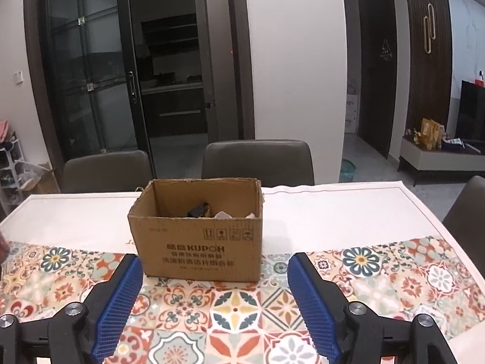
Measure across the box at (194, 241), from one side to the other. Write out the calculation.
True size ≈ 20.5 cm
Edges: (194, 279), (195, 179)
Size in pixels = √((195 - 194)² + (279 - 179)²) = 100 px
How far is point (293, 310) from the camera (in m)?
0.398
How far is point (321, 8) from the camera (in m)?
1.114
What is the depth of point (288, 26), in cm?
120.5
